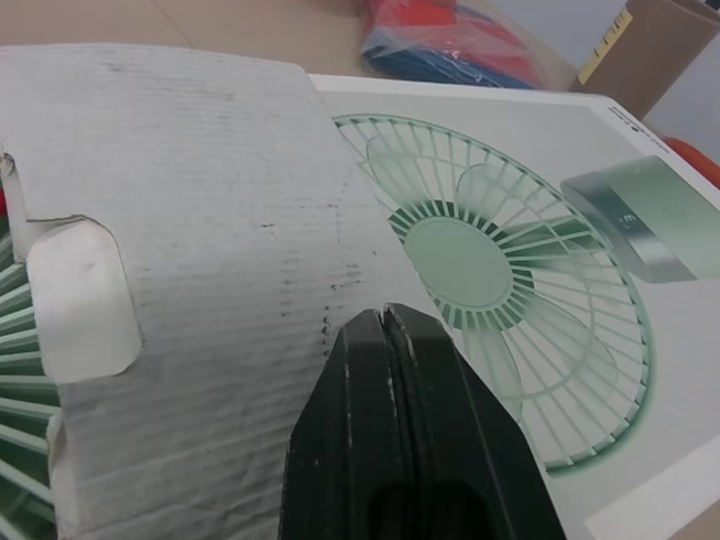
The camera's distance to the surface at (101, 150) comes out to 10.4 centimetres.
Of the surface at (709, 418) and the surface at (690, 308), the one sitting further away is the surface at (690, 308).
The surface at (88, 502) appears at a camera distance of 7.1 centimetres.
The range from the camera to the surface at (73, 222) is 9.7 centimetres.
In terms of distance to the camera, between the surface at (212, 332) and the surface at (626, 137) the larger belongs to the surface at (626, 137).
